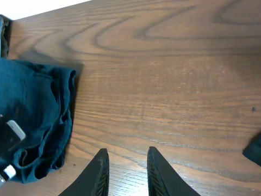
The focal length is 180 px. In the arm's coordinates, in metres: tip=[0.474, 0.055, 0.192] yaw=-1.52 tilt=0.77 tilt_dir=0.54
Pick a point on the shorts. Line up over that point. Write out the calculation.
Shorts: at (30, 109)
Going straight down, the gripper lands at: (181, 147)
Gap right in the image ≈ -0.276 m
Gap up in the image ≈ 0.069 m
Image right, in the arm's axes = (cos(yaw), sin(yaw)) = (cos(-1.52), sin(-1.52)) = (0.051, -0.999)
Image up, in the arm's axes = (-sin(yaw), cos(yaw)) = (0.999, 0.051)
Move = gap right · image right + gap up · image up = -0.276 · (0.051, -0.999) + 0.069 · (0.999, 0.051) = (0.055, 0.279) m
Target = tip + move = (0.474, 0.055) + (0.055, 0.279) = (0.529, 0.334) m
Distance to move = √(0.055² + 0.279²) = 0.284 m
Lined up before moving (within 0.02 m)? 0.284 ≥ 0.02, so no
